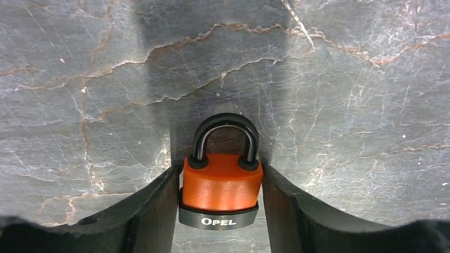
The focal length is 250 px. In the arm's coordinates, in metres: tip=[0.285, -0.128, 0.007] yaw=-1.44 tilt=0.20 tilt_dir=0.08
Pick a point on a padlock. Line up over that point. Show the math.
Padlock: pixel (222, 176)
Spot straight below the gripper: (221, 171)
Error right in the image ≈ 0.001 m
Error up in the image ≈ 0.014 m
Image right, in the arm's axes = (cos(yaw), sin(yaw)) = (cos(-1.44), sin(-1.44)) = (0.130, -0.991)
Image up, in the arm's axes = (-sin(yaw), cos(yaw)) = (0.991, 0.130)
Move = error right × image right + error up × image up = 0.001 × (0.130, -0.991) + 0.014 × (0.991, 0.130) = (0.014, 0.001) m
New position = tip + move = (0.285, -0.128) + (0.014, 0.001) = (0.299, -0.127) m
Distance to move = √(0.014² + 0.001²) = 0.014 m
Already lined up (within 0.02 m)? 0.014 < 0.02, so yes
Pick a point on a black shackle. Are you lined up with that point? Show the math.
Black shackle: pixel (224, 120)
Spot straight below the gripper: (221, 171)
Error right in the image ≈ 0.002 m
Error up in the image ≈ 0.041 m
Image right, in the arm's axes = (cos(yaw), sin(yaw)) = (cos(-1.44), sin(-1.44)) = (0.130, -0.991)
Image up, in the arm's axes = (-sin(yaw), cos(yaw)) = (0.991, 0.130)
Move = error right × image right + error up × image up = 0.002 × (0.130, -0.991) + 0.041 × (0.991, 0.130) = (0.041, 0.003) m
New position = tip + move = (0.285, -0.128) + (0.041, 0.003) = (0.326, -0.125) m
Distance to move = √(0.041² + 0.003²) = 0.041 m
Lined up (within 0.02 m)? 0.041 ≥ 0.02, so no
